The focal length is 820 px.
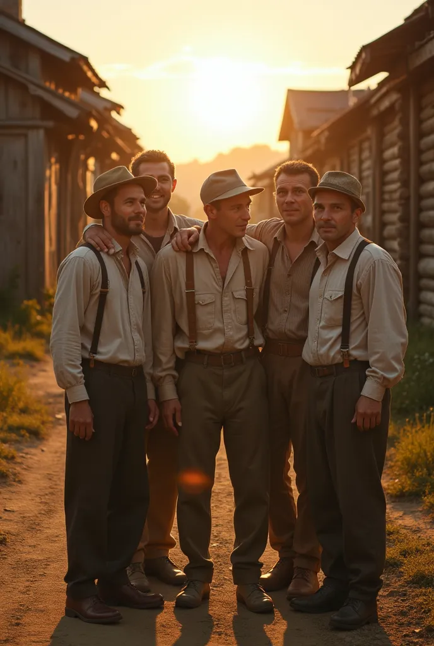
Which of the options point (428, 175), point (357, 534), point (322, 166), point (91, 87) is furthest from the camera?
point (322, 166)

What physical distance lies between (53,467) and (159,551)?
99.7 inches

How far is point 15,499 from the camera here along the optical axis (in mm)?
6512

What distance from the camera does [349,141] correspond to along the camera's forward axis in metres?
18.4

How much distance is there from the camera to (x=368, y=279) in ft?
14.1

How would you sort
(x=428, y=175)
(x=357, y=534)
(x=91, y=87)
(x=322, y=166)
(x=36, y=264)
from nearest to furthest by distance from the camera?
1. (x=357, y=534)
2. (x=428, y=175)
3. (x=36, y=264)
4. (x=91, y=87)
5. (x=322, y=166)

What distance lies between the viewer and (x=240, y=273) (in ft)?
16.0

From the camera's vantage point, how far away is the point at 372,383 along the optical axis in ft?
14.0

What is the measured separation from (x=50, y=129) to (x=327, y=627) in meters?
12.3

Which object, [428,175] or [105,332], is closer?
[105,332]

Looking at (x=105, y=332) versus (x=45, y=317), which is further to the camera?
(x=45, y=317)

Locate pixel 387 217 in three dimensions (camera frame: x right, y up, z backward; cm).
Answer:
(299, 184, -1439)

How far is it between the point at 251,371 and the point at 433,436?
269 cm

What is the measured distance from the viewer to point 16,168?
1465cm

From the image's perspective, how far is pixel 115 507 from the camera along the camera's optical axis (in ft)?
15.3

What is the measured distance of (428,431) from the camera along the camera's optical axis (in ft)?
22.9

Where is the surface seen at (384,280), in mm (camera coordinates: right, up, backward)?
(870, 221, -4270)

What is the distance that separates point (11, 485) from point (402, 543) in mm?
3276

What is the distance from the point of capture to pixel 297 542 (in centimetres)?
494

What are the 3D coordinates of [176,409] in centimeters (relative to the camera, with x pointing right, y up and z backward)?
(-24, -50, -478)

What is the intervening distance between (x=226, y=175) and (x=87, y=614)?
2.56 m

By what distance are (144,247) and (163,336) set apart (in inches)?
28.1
